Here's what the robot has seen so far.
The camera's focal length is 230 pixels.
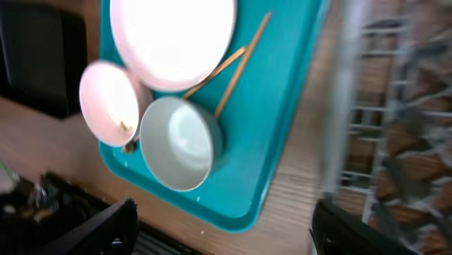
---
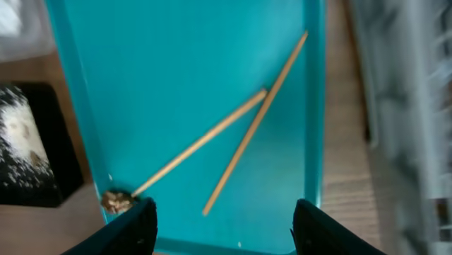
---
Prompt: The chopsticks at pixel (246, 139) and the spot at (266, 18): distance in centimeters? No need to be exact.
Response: approx. 13 centimeters

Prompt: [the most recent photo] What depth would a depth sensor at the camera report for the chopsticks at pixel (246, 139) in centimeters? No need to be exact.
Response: approx. 26 centimeters

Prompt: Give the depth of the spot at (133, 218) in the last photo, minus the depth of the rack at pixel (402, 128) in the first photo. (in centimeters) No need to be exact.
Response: -15 centimeters

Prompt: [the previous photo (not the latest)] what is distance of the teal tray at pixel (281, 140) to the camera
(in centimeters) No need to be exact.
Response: approx. 27 centimeters

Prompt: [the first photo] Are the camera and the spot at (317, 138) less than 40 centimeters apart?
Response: yep

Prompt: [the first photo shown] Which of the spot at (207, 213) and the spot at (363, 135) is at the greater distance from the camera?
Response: the spot at (207, 213)

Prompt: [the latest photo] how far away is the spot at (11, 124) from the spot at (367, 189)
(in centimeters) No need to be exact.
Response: approx. 50 centimeters

